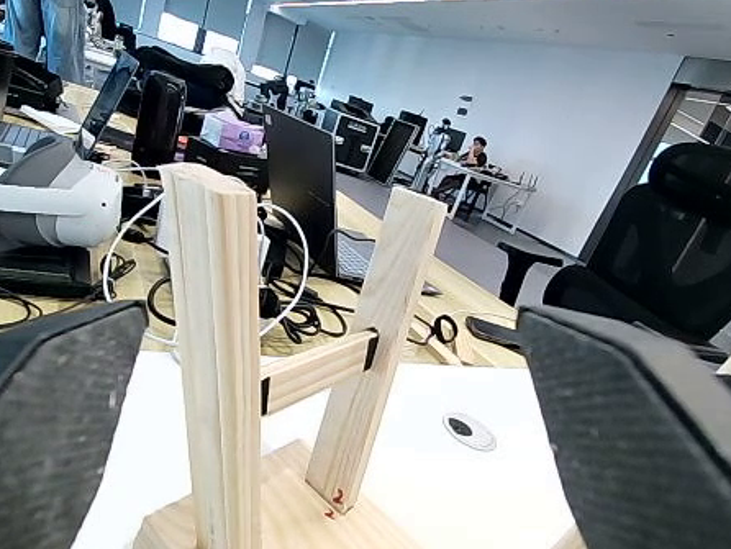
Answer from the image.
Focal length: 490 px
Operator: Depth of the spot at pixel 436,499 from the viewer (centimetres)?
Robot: The camera is 41.6 cm from the spot at pixel 436,499.
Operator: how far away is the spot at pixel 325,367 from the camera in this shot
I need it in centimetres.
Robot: Roughly 24.1 cm from the viewpoint.
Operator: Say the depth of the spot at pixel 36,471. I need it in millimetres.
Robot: Maybe 62 mm.
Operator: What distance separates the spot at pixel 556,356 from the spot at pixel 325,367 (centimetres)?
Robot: ~16.9 cm
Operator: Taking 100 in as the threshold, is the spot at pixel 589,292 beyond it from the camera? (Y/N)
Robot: N
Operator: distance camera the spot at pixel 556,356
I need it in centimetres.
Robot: Approximately 8.4 cm.
